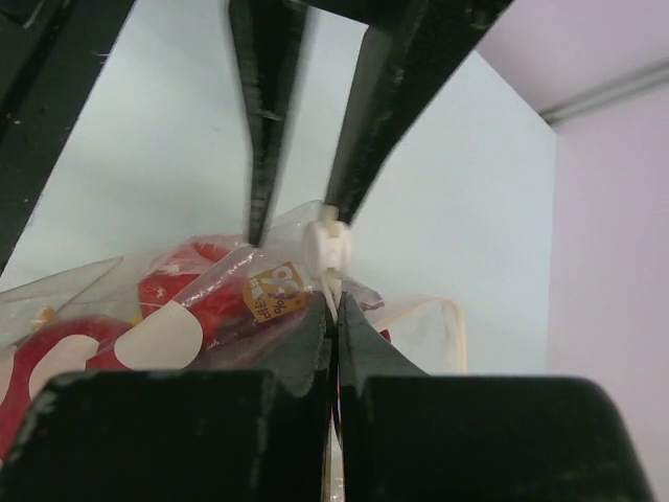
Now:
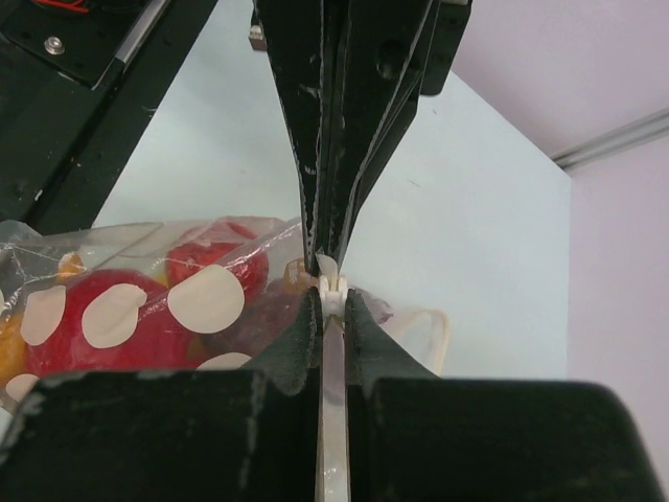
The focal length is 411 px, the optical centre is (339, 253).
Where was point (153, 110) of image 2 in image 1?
[104, 55]
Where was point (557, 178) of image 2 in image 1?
[543, 134]
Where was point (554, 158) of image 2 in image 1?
[541, 112]
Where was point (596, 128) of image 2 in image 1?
[585, 81]
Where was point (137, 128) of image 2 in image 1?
[87, 77]
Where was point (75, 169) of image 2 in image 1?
[13, 128]
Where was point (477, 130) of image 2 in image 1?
[465, 82]
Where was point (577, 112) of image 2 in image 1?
[568, 64]
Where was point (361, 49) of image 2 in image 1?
moved
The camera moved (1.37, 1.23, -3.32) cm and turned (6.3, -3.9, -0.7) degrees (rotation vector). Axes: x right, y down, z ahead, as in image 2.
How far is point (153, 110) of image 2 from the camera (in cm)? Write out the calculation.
Same point in image 1: (104, 55)
Lens distortion: small
Corrected for the turn = (104, 55) rotated by (-6.3, 3.9, 0.7) degrees = (151, 111)
Disparity in x = 151 - 153 = -2 px, too small to triangulate
Depth by eye ≈ 38.7 cm
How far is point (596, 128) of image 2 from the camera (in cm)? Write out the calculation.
Same point in image 1: (585, 81)
Lens distortion: small
Corrected for the turn = (585, 81) rotated by (-6.3, 3.9, 0.7) degrees = (616, 129)
Disparity in x = 616 - 596 = 20 px
Pixels from centre = 616 - 339 = 277 px
Depth = (focal length * move right - pixels from centre * move ahead) / disparity = (411 * 1.37 - 277 * (-3.32)) / 20 = (563.07 - (-919.64)) / 20 = 1482.71 / 20 = 74.1 cm
